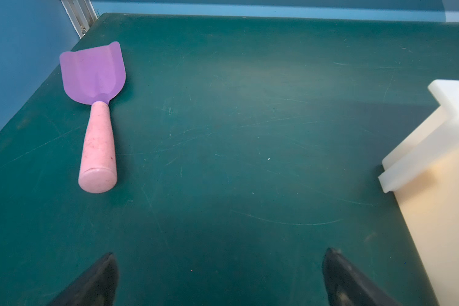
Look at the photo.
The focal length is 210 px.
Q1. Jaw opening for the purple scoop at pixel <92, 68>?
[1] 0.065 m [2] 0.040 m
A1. 1

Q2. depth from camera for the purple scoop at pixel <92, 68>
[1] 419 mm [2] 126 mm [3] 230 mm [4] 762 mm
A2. 3

